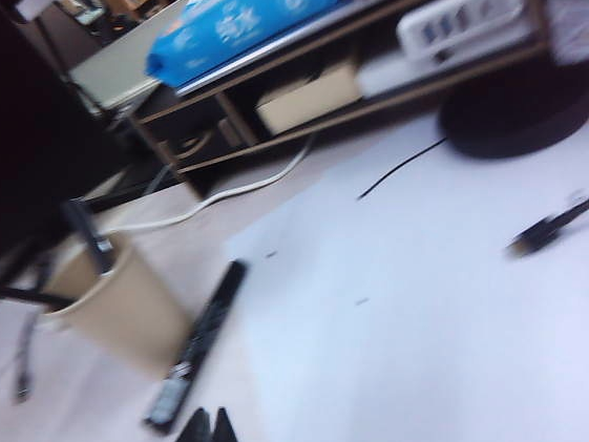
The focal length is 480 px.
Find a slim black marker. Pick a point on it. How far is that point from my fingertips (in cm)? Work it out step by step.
Where the fingertips would meet: at (214, 414), depth ≈ 9.6 cm
Slim black marker: at (180, 381), depth ≈ 30.9 cm
Forward = object depth − fingertip depth = 30.9 − 9.6 = 21.3 cm
Right of the fingertips ≈ -4.2 cm
Down from the fingertips ≈ 6.2 cm
Straight-line distance = √(forward² + right² + down²) = √(21.3² + (-4.2)² + 6.2²) = 22.6 cm
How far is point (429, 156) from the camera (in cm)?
36.1
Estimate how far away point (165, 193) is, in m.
0.617
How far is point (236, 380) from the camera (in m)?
0.299
